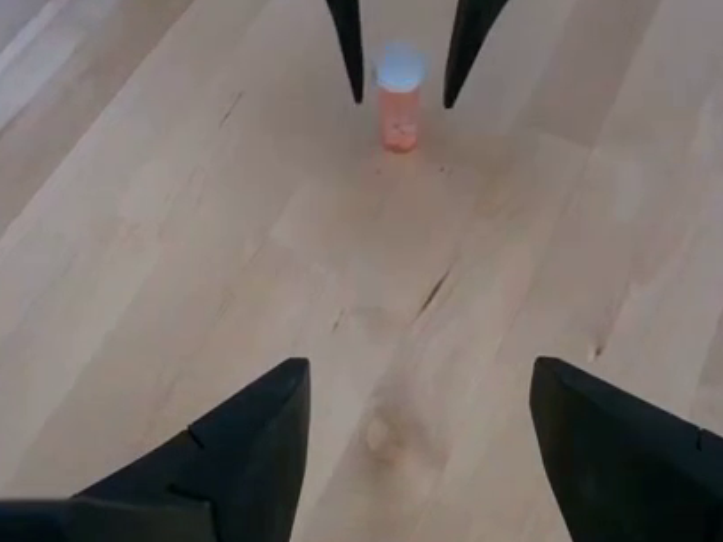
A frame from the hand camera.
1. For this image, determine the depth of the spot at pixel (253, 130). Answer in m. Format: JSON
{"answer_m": 0.355}
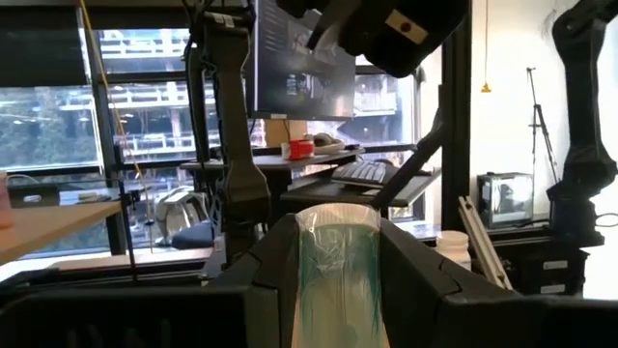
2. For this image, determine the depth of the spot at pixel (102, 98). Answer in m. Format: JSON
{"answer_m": 2.650}
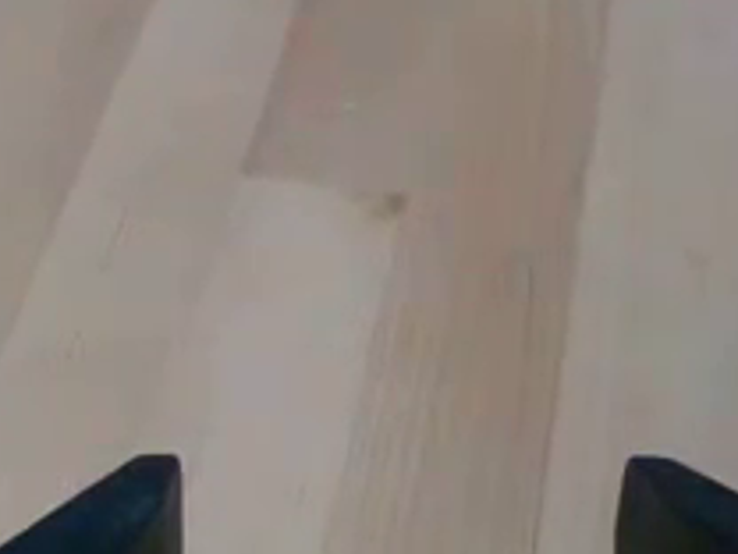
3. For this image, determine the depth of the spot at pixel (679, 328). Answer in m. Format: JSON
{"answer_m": 0.291}
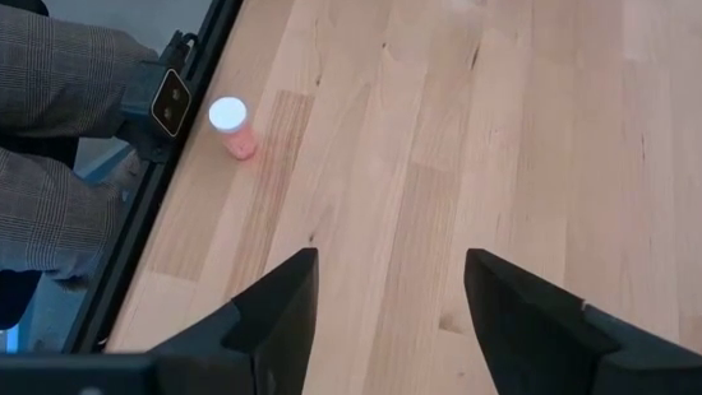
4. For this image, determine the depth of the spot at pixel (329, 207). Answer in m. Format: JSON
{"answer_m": 0.342}
